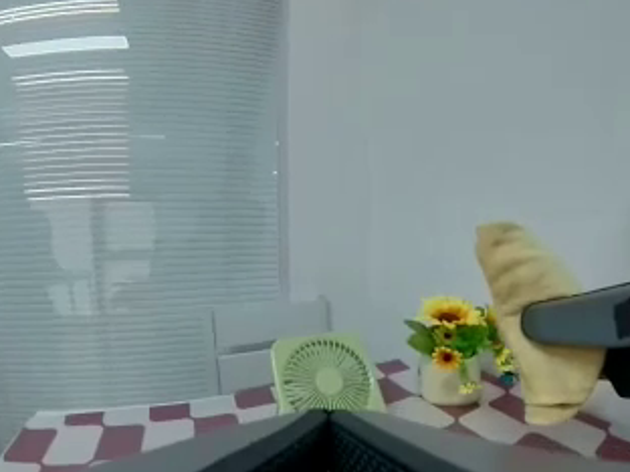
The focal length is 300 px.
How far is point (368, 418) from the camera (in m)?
0.097
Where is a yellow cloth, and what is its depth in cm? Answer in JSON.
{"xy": [521, 273], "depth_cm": 18.8}
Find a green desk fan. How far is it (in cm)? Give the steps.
Location: (324, 370)
Edges: (273, 372), (372, 372)
Apparent span = 372 − 273 = 99 px
Actual span ≈ 12.7 cm
Distance from the camera = focal length × actual span / apparent span = 300 × 12.7 / 99 = 38.5 cm
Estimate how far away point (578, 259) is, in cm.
37.9
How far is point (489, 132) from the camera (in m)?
0.513
